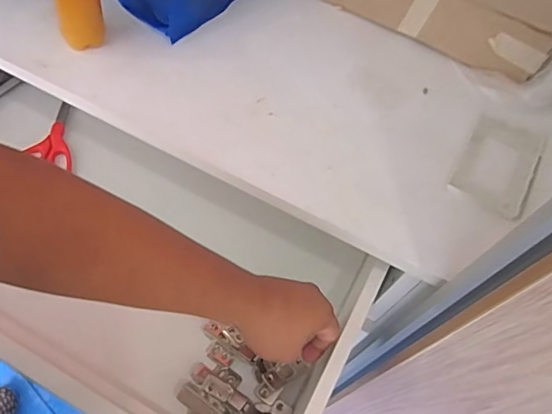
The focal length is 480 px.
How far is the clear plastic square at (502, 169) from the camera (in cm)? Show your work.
Opposite edges: (522, 128), (487, 211)
Actual size ≈ 9.2 cm
Apparent size = √((522 − 487)² + (211 − 128)²) = 90 px
Depth = focal length × actual size ÷ apparent size = 480 × 9.2 ÷ 90 = 49.1 cm
